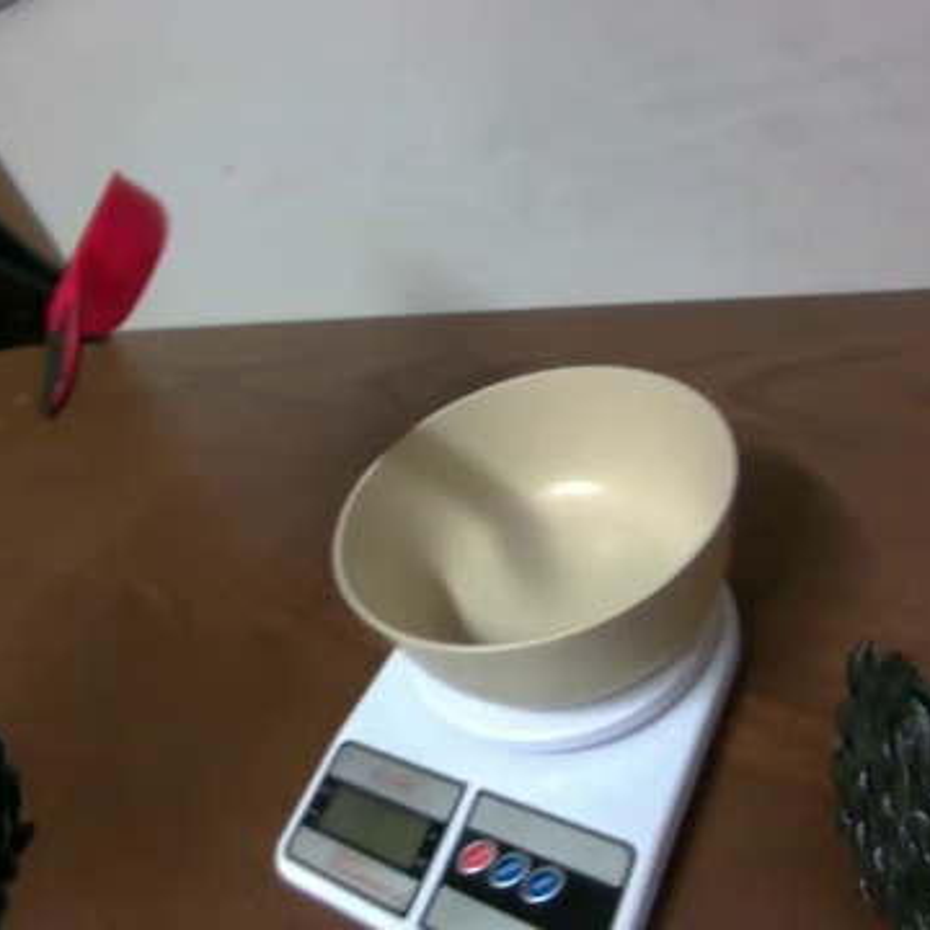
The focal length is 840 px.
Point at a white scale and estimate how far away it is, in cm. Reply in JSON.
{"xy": [489, 812], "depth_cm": 32.9}
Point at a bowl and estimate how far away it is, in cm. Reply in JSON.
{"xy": [528, 546], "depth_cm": 40.6}
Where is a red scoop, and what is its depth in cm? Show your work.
Position in the image: (122, 246)
Edge pixels: (59, 282), (128, 317)
Size in pixels = sqrt((128 - 59)^2 + (317 - 282)^2) = 77 px
Real size ≈ 2.7 cm
Distance from the camera = focal length * real size / size in pixels = 840 * 2.7 / 77 = 29.5 cm
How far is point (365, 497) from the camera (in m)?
0.389
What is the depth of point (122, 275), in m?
0.305
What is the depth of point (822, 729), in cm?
32.4
